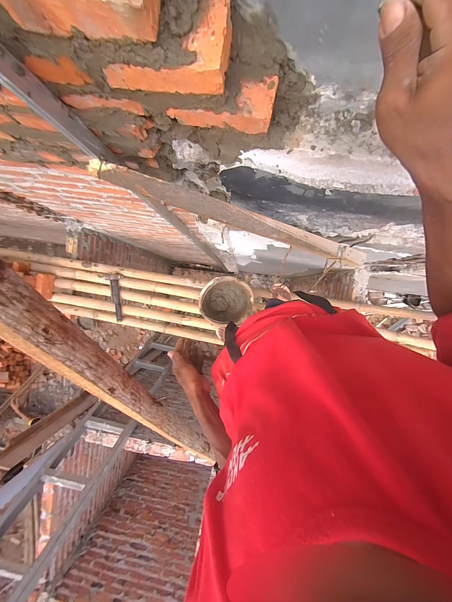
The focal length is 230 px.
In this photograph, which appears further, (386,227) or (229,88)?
(386,227)

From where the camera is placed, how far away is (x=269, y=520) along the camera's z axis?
0.181 m

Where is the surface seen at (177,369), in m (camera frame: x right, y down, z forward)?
(-0.113, 0.159, 0.536)

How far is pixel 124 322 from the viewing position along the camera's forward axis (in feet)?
4.696

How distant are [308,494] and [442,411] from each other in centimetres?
12.2

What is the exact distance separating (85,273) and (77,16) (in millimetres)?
1449

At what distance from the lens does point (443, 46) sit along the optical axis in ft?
0.536

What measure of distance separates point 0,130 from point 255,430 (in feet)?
2.451

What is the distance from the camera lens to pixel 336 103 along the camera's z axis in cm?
35.5

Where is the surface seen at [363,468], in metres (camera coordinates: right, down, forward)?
(0.100, 0.122, 0.167)

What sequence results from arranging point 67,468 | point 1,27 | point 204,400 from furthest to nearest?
point 67,468
point 204,400
point 1,27

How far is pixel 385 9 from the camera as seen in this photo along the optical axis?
177 millimetres

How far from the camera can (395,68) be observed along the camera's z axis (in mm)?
187

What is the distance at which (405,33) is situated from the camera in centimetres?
17.8

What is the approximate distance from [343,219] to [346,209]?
0.041m

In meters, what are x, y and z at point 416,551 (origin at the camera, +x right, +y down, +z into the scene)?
(0.101, 0.133, 0.122)

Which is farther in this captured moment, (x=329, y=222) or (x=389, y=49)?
(x=329, y=222)

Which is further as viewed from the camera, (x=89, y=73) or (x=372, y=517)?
(x=89, y=73)

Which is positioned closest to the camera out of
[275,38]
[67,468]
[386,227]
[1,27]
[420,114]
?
[420,114]

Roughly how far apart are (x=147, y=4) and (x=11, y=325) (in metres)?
0.349

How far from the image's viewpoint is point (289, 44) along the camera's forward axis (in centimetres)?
30.7

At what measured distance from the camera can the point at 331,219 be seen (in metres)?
0.593

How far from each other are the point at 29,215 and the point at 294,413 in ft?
5.944
